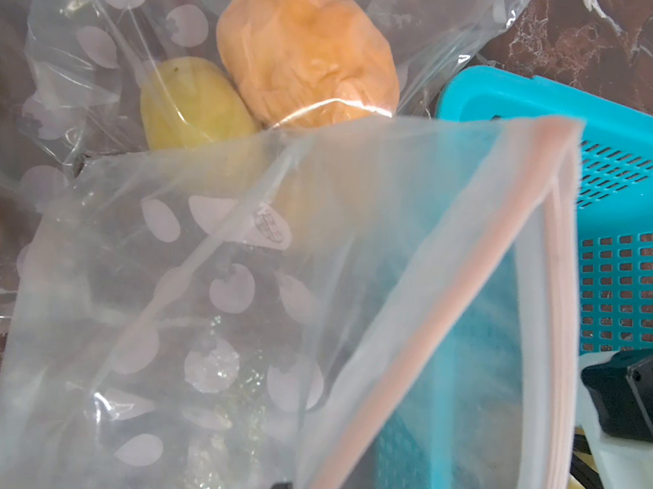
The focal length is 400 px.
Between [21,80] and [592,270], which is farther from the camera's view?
[592,270]

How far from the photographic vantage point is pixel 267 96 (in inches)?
7.11

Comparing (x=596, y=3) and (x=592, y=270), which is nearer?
(x=592, y=270)

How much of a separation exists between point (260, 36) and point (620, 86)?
0.434 metres

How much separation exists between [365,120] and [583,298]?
11.59 inches

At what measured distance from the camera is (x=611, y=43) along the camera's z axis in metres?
0.449

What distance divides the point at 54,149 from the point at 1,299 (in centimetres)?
8.1

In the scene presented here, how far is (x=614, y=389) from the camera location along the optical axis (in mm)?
187

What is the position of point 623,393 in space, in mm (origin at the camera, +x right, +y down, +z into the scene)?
(133, 64, 185)

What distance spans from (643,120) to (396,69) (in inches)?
6.96

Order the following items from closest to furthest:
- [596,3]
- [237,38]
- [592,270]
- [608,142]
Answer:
[237,38], [608,142], [592,270], [596,3]

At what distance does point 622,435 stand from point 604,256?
0.213m

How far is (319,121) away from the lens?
182 millimetres

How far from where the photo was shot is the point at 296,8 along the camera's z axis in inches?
6.80

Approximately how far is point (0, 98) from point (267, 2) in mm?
156

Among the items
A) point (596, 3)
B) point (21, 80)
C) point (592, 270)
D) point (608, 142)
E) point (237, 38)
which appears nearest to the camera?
point (237, 38)

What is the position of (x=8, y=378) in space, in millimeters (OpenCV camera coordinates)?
(-161, 63, 186)

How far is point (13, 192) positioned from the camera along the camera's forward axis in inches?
8.11

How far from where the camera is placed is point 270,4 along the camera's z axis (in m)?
0.173

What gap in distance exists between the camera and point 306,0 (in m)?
0.174

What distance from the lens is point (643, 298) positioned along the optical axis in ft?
1.090

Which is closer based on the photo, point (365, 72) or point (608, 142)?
point (365, 72)

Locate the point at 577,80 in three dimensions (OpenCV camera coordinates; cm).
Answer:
(24.2, -14.8, 42.1)
